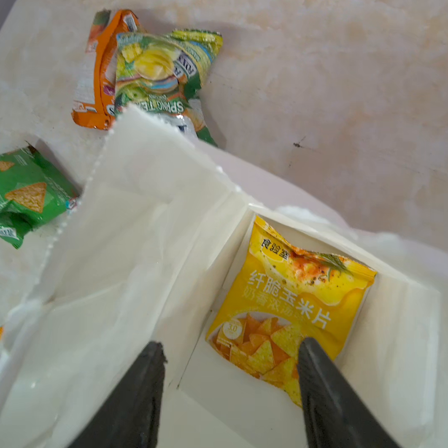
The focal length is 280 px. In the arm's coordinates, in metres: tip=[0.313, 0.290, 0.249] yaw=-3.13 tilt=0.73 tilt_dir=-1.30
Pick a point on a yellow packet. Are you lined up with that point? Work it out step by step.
Yellow packet: pixel (296, 294)
Spot straight below the gripper: (274, 292)
Offset right in the image ≈ 0.023 m
Offset up in the image ≈ 0.000 m
Image right, in the arm's axes = (cos(yaw), sin(yaw)) = (cos(-3.13), sin(-3.13)) = (-1.000, -0.012)
Image up, in the arm's axes = (-sin(yaw), cos(yaw)) = (0.012, -1.000)
Move = offset right × image right + offset up × image up = 0.023 × (-1.000, -0.012) + 0.000 × (0.012, -1.000) = (-0.023, 0.000) m
New position = tip + move = (0.313, 0.290) + (-0.023, 0.000) = (0.290, 0.290) m
Length of the move = √((-0.023)² + 0.000²) = 0.023 m
Lined up (within 0.02 m)? 0.023 ≥ 0.02, so no
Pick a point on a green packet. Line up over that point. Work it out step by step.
Green packet: pixel (17, 192)
Spot straight below the gripper: (274, 292)
Offset right in the image ≈ -0.300 m
Offset up in the image ≈ 0.110 m
Image right, in the arm's axes = (cos(yaw), sin(yaw)) = (cos(-3.13), sin(-3.13)) = (-1.000, -0.012)
Image up, in the arm's axes = (-sin(yaw), cos(yaw)) = (0.012, -1.000)
Move = offset right × image right + offset up × image up = -0.300 × (-1.000, -0.012) + 0.110 × (0.012, -1.000) = (0.301, -0.106) m
New position = tip + move = (0.313, 0.290) + (0.301, -0.106) = (0.614, 0.184) m
Length of the move = √(0.301² + (-0.106)²) = 0.319 m
Already lined up (within 0.02 m)? 0.319 ≥ 0.02, so no
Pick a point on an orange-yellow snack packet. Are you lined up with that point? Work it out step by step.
Orange-yellow snack packet: pixel (93, 97)
Spot straight below the gripper: (274, 292)
Offset right in the image ≈ -0.224 m
Offset up in the image ≈ 0.232 m
Image right, in the arm's axes = (cos(yaw), sin(yaw)) = (cos(-3.13), sin(-3.13)) = (-1.000, -0.012)
Image up, in the arm's axes = (-sin(yaw), cos(yaw)) = (0.012, -1.000)
Move = offset right × image right + offset up × image up = -0.224 × (-1.000, -0.012) + 0.232 × (0.012, -1.000) = (0.227, -0.229) m
New position = tip + move = (0.313, 0.290) + (0.227, -0.229) = (0.540, 0.061) m
Length of the move = √(0.227² + (-0.229)²) = 0.322 m
Lined up (within 0.02 m)? 0.322 ≥ 0.02, so no
